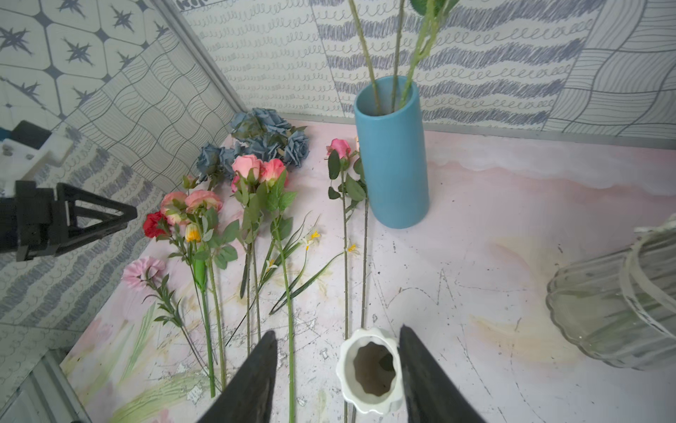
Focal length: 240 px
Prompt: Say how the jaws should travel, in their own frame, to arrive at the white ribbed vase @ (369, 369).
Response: right 2.7 cm; down 10.4 cm; forward 5.2 cm

